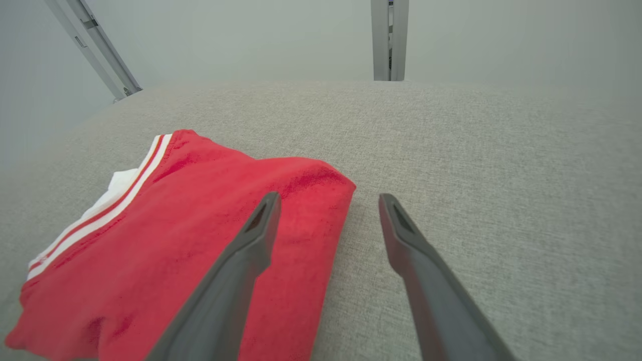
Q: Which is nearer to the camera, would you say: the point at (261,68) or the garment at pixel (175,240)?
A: the garment at pixel (175,240)
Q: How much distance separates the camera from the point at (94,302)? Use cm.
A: 13.3 cm
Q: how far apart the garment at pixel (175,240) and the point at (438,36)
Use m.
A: 0.597 m
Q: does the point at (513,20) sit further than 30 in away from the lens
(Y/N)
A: N
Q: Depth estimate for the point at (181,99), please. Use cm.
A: 41.0 cm
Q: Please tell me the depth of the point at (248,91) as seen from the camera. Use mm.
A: 386 mm
